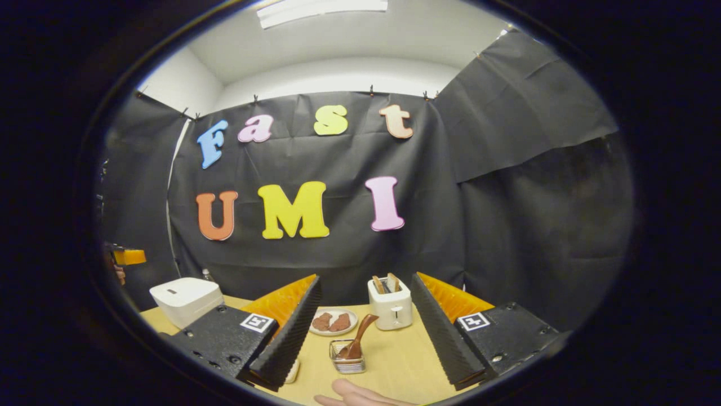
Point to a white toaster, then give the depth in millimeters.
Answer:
(391, 307), 468 millimeters

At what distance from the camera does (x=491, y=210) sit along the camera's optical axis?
2.304ft

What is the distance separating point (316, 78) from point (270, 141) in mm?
757

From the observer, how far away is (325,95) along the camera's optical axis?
3.271ft

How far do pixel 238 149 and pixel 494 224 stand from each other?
4.598 ft

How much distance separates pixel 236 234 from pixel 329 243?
1.634ft

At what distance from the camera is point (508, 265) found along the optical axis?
0.570 m

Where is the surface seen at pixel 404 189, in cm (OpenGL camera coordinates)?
(22.2, 9.8, -90.6)

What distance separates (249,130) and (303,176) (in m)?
0.489

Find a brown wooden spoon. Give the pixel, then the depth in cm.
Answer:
[359, 337], 33.0 cm

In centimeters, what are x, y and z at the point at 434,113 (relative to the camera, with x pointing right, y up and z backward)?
(50.1, 72.3, -101.6)

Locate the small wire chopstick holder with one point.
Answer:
[348, 363]

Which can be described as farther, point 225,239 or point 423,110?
point 423,110

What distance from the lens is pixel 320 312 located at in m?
0.612

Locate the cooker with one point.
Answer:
(186, 299)

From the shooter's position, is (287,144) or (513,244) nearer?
(513,244)

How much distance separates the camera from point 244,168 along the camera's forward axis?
0.811 meters

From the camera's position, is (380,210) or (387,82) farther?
(387,82)

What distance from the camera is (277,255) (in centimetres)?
81.4

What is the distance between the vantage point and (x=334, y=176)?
903 millimetres

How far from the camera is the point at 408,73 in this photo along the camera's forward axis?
1171mm
